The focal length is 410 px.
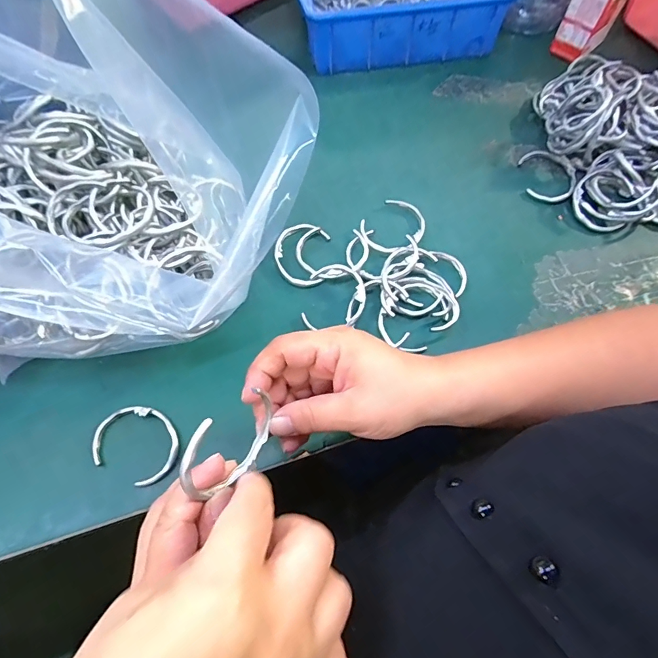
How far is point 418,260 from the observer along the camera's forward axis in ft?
1.257

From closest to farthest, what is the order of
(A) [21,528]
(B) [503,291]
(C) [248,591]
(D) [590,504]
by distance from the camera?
(C) [248,591] → (D) [590,504] → (A) [21,528] → (B) [503,291]

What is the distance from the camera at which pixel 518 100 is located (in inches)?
18.74

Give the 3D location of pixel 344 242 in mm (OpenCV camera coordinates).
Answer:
(15, -84, 398)

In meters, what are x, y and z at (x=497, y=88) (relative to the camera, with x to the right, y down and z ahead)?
(0.197, -0.282, 0.478)

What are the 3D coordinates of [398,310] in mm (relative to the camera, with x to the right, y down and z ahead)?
(62, -16, 364)

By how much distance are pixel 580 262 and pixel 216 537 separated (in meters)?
0.393

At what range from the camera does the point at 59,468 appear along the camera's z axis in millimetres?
315

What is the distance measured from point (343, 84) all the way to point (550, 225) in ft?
0.966

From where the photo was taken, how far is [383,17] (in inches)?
17.58

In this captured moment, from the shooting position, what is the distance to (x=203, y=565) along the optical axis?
144mm

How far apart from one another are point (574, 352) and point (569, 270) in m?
0.154

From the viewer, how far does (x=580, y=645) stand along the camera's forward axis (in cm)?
14.3

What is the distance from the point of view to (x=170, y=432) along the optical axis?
321mm

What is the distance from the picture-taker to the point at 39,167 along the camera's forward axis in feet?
1.028

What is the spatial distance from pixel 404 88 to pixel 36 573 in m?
1.217

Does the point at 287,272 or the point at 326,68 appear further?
the point at 326,68

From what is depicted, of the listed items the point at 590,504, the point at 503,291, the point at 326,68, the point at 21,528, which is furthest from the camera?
the point at 326,68

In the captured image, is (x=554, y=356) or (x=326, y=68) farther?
(x=326, y=68)

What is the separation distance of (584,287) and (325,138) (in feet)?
1.011

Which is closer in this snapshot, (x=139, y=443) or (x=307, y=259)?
(x=139, y=443)

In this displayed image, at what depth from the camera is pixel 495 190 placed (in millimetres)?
427

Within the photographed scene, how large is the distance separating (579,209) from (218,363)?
377mm
